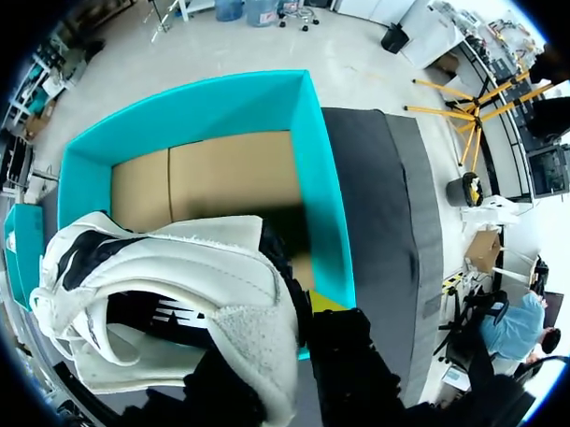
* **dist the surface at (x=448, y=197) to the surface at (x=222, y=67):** 81 inches
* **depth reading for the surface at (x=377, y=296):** 12 inches
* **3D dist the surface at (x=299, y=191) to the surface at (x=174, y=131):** 8 inches
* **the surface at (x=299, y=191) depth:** 12 inches
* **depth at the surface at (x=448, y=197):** 47 inches
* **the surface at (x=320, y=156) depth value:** 7 inches
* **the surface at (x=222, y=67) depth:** 44 inches
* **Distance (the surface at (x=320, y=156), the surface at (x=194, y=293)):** 7 inches
